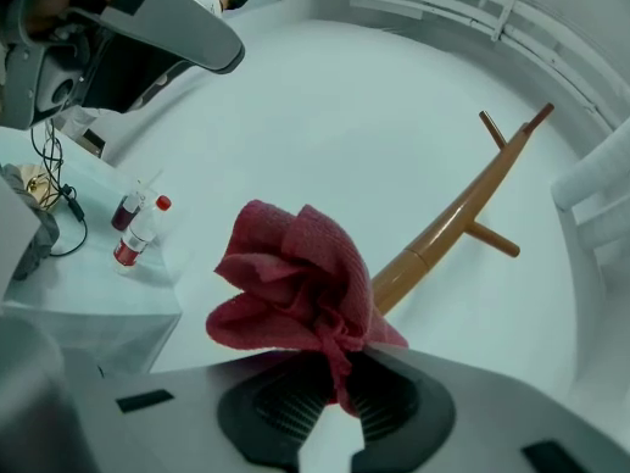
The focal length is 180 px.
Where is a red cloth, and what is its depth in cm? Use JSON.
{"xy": [300, 272], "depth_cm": 9.2}
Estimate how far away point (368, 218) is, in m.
0.432
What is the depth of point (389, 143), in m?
0.492
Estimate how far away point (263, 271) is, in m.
0.083
